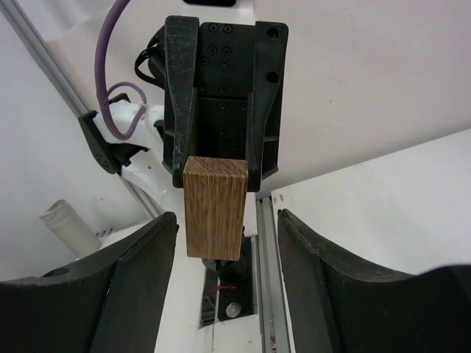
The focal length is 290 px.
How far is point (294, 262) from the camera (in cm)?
10.4
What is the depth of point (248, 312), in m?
0.53
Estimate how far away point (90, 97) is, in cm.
69.8
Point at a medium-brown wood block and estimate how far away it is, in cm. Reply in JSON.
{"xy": [215, 182], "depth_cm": 13.8}
